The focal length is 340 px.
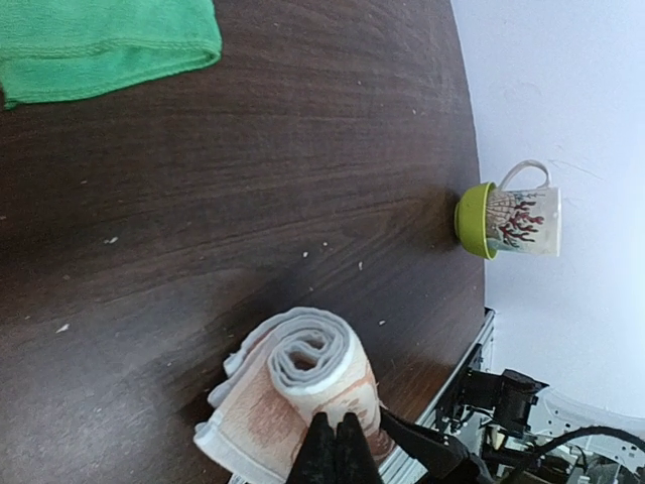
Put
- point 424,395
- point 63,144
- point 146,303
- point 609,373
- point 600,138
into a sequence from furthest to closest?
point 609,373
point 600,138
point 424,395
point 146,303
point 63,144

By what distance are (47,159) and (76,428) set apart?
0.13 meters

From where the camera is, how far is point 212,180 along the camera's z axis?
0.580 ft

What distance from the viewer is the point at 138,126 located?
0.14 metres

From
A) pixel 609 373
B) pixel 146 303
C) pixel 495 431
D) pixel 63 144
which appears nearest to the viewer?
pixel 63 144

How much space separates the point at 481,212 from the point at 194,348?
0.37 metres

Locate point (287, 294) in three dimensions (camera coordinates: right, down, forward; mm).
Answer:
(-29, 28, 225)

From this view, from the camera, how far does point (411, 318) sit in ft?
1.21

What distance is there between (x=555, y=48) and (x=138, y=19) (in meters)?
0.66

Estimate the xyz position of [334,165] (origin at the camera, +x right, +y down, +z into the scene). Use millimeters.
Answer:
(2, -66, 255)

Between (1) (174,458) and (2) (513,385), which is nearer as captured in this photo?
(1) (174,458)

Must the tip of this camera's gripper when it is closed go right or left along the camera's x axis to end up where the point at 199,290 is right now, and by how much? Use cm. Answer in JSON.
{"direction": "left", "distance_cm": 7.3}

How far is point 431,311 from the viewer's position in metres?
0.41

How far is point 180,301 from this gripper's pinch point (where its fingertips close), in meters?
0.11

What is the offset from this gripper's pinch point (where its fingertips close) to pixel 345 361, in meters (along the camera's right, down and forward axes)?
(0.006, -0.001, 0.063)

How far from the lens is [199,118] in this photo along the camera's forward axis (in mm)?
167

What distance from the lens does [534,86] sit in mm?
501

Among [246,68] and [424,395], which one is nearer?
[246,68]

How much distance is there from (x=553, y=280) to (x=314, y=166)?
57.8cm

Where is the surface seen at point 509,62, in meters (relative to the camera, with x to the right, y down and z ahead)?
(0.340, -0.362, 0.516)

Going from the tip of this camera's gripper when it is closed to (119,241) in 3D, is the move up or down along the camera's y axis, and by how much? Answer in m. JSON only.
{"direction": "up", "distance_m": 0.058}

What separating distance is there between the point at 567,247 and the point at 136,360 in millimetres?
683

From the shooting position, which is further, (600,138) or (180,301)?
(600,138)

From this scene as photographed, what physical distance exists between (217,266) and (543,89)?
2.070 feet

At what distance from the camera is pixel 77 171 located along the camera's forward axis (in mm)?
121

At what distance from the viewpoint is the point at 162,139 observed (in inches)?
5.99

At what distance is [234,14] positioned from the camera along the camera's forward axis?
174 millimetres
